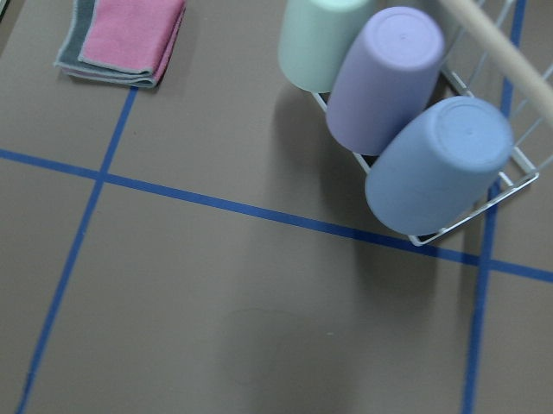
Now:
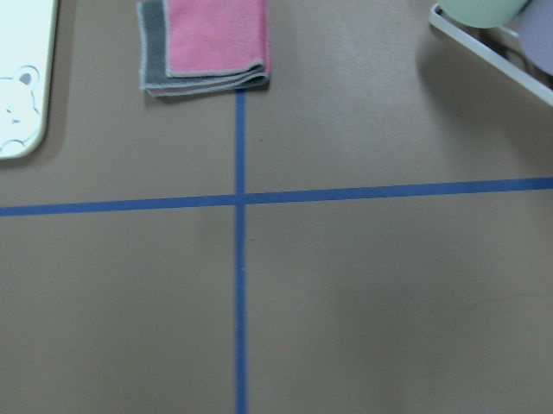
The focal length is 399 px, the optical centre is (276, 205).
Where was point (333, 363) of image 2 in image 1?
[62, 302]
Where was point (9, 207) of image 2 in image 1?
out of view
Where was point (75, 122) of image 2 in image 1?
out of view
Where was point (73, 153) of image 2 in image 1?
out of view
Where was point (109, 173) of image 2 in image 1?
out of view
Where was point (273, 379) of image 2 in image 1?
[15, 301]
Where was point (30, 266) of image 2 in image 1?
out of view
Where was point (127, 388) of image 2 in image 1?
out of view
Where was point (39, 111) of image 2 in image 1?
out of view
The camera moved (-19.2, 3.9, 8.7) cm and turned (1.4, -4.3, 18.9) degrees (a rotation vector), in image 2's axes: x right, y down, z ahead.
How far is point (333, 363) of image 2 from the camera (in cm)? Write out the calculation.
Match in image 1: (62, 302)
Lens distortion: small
With the camera's turn undone = (62, 302) rotated by (-1.4, 4.3, -18.9) degrees = (140, 367)
Shift in x = 140 - 333 = -193 px
Pixels from centre = 140 - 276 = -136 px
Depth = (focal length * move right - pixels from centre * move ahead) / shift = (399 * (-19.2) - (-136) * 8.7) / (-193) = (-7660.8 - (-1183.2)) / (-193) = -6477.6 / (-193) = 33.6 cm
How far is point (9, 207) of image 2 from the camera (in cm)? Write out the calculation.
Match in image 1: out of view, so can't triangulate
Depth: about 46.5 cm
